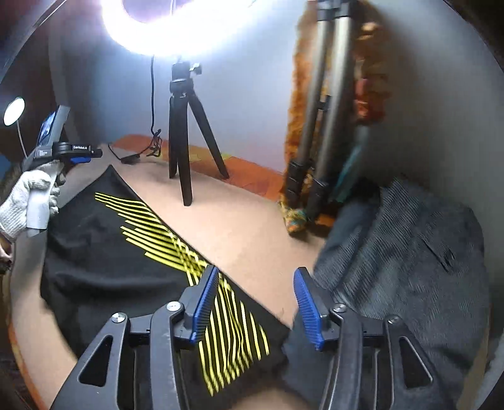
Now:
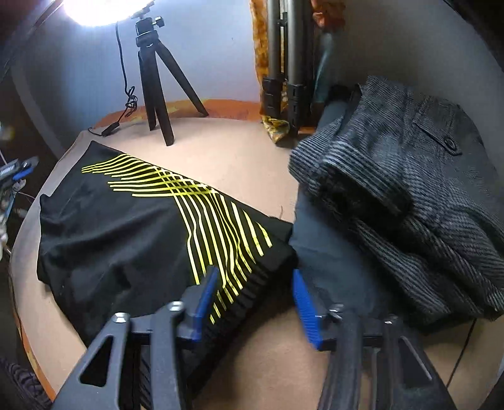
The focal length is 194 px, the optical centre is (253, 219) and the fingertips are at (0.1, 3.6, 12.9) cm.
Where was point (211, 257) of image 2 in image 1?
[217, 344]
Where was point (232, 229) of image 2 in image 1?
[238, 327]
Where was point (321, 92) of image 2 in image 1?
[343, 189]
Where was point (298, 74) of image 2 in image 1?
[326, 168]
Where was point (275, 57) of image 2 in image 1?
[307, 141]
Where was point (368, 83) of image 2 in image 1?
[391, 191]
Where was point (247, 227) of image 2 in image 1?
[251, 330]
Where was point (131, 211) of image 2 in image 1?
[142, 272]
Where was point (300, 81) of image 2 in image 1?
[327, 175]
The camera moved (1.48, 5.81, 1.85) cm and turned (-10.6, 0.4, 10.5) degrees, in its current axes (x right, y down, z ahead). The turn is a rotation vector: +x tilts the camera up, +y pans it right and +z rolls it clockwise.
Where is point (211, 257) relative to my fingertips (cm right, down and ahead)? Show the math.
In image 1: (217, 344)
Lens distortion: too large to triangulate
Depth by eye ≈ 13.7 cm
Right of the camera = (x − centre x) × depth ÷ focal length = (211 − 253) × 13.7 ÷ 194 = -3.0 cm
Down from the camera = (y − centre y) × depth ÷ focal length = (257 − 219) × 13.7 ÷ 194 = 2.7 cm
From the fingertips = (right, down, depth) − fingertips = (-3.0, 2.7, 13.7) − (0.1, 3.6, 12.9) = (-3.1, -0.9, 0.8) cm
Is that point where the fingertips would close? maybe
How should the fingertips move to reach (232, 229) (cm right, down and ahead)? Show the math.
In image 1: (238, 327)
Lens distortion: too large to triangulate
Depth by eye ≈ 14.6 cm
Right of the camera = (x − centre x) × depth ÷ focal length = (232 − 253) × 14.6 ÷ 194 = -1.6 cm
Down from the camera = (y − centre y) × depth ÷ focal length = (229 − 219) × 14.6 ÷ 194 = 0.8 cm
From the fingertips = (right, down, depth) − fingertips = (-1.6, 0.8, 14.6) − (0.1, 3.6, 12.9) = (-1.7, -2.8, 1.7) cm
Is that point where the fingertips would close? no
